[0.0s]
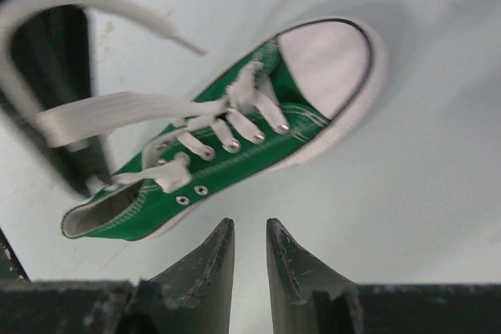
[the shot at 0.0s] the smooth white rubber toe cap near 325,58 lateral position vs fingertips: Right 4.9 cm
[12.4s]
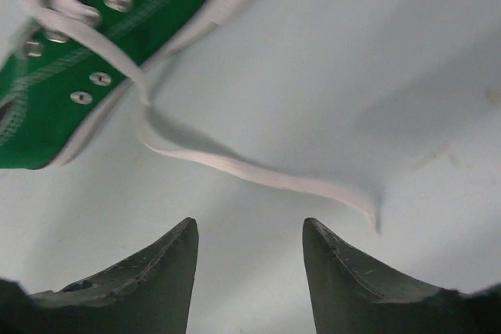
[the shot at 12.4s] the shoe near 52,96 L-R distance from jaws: Left 11.2 cm
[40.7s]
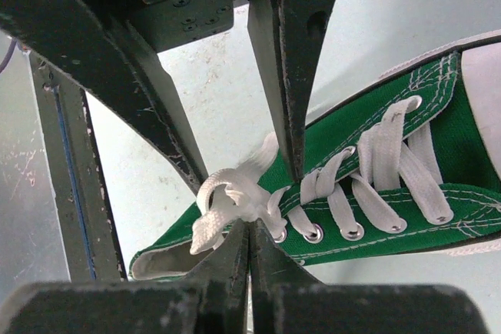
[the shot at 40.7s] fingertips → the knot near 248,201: 1.4 cm
